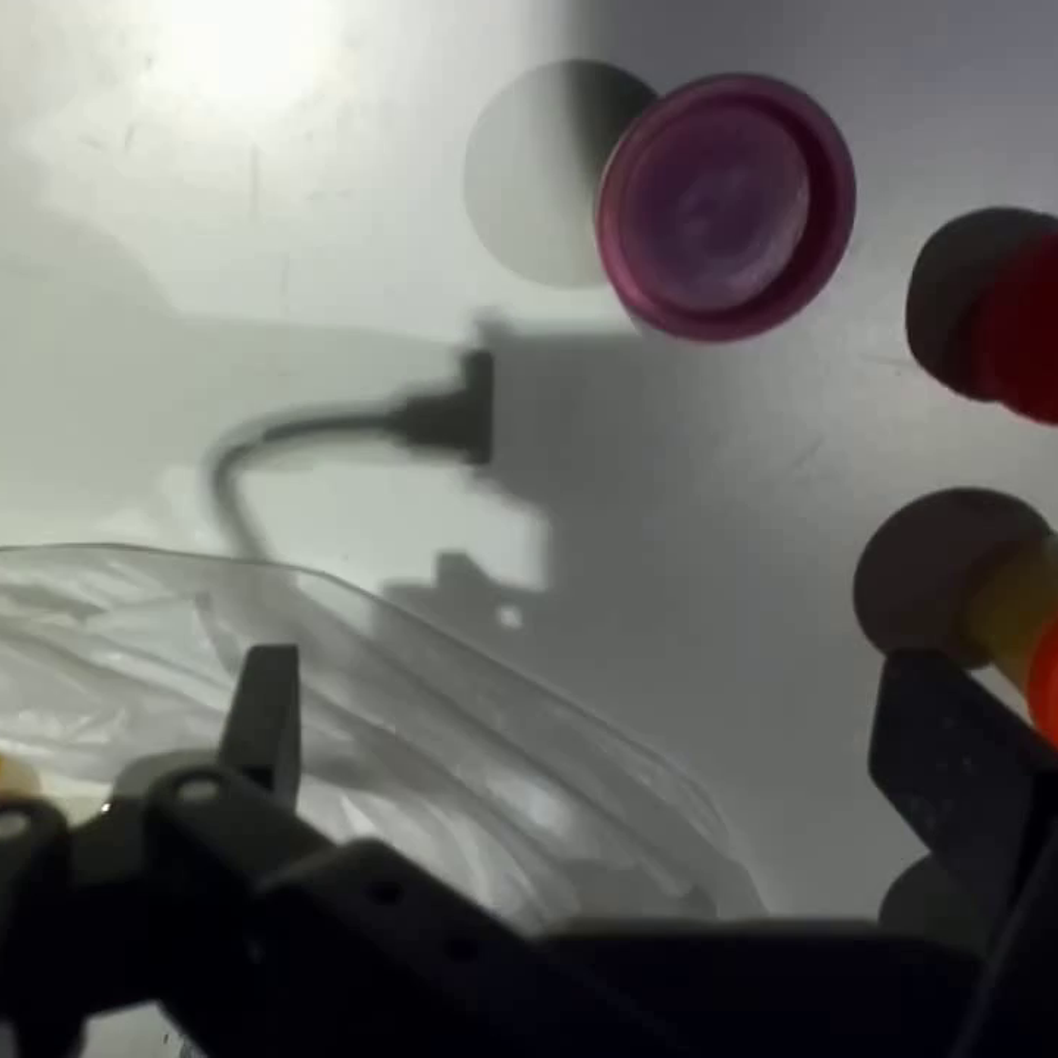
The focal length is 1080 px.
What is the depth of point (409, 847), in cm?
27.2
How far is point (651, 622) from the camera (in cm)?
30.0
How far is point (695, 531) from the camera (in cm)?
29.2
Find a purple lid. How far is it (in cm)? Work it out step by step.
Position in the image: (726, 193)
Edge pixels: (702, 338), (749, 75)
Apparent size = √((749 − 702)² + (338 − 75)²) = 267 px
Physical size ≈ 5.1 cm
Distance from the camera = focal length × physical size ÷ apparent size = 1080 × 5.1 ÷ 267 = 20.6 cm
